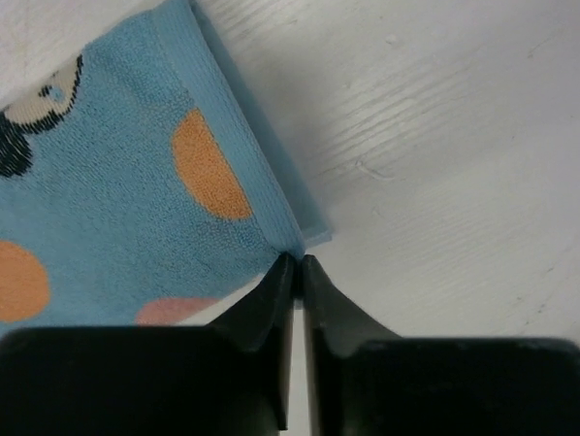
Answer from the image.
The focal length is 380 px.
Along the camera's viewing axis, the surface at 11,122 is 158 mm out.
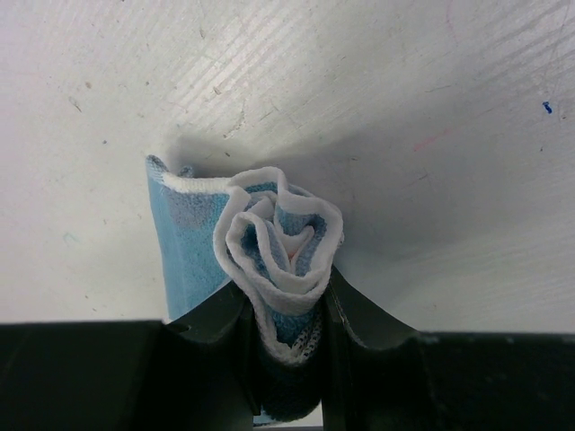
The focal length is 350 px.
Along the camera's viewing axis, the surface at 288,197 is 124 mm out.
